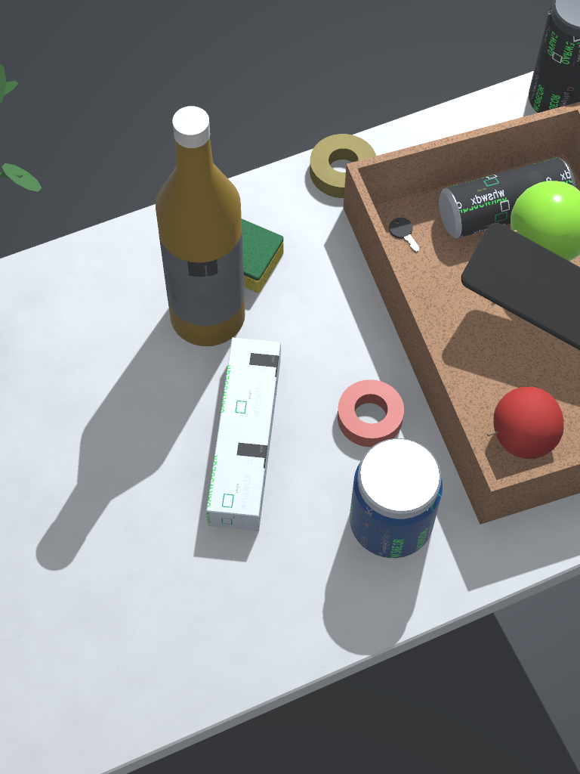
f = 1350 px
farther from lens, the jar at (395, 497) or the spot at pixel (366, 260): The spot at pixel (366, 260)
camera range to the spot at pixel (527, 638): 1.9 m
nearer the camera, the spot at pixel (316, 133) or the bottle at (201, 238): The bottle at (201, 238)
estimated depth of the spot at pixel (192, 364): 1.3 m
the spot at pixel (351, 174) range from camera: 1.4 m
